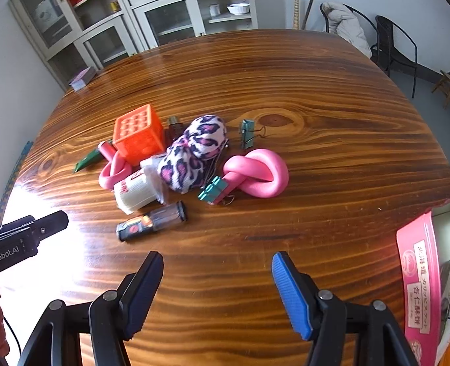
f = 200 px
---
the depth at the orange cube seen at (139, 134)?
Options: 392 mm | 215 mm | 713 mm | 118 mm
215 mm
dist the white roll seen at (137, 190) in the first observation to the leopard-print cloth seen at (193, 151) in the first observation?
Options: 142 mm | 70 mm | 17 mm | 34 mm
70 mm
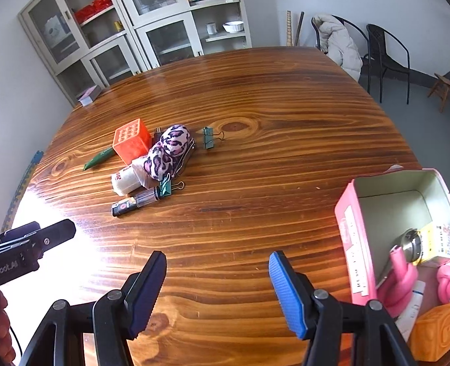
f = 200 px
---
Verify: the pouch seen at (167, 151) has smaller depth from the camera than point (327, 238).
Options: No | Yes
No
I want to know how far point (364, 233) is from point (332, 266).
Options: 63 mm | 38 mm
63 mm
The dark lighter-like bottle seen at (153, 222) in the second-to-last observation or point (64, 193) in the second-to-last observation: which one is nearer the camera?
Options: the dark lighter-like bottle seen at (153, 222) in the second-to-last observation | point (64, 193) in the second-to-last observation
the dark lighter-like bottle seen at (153, 222) in the second-to-last observation
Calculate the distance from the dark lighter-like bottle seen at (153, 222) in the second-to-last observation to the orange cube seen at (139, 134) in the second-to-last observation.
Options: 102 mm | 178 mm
102 mm
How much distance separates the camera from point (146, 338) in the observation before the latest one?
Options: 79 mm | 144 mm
144 mm
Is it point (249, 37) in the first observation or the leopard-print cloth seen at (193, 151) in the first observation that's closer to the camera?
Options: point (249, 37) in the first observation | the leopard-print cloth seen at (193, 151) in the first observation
the leopard-print cloth seen at (193, 151) in the first observation
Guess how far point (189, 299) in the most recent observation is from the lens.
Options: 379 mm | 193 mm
193 mm
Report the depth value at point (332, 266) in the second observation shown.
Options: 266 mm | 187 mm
187 mm
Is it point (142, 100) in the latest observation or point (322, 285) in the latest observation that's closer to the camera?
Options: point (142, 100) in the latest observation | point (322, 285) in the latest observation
point (322, 285) in the latest observation
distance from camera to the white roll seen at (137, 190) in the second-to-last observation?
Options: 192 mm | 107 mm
192 mm
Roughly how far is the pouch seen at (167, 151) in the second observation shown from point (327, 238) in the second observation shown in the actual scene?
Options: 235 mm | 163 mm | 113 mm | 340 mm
235 mm
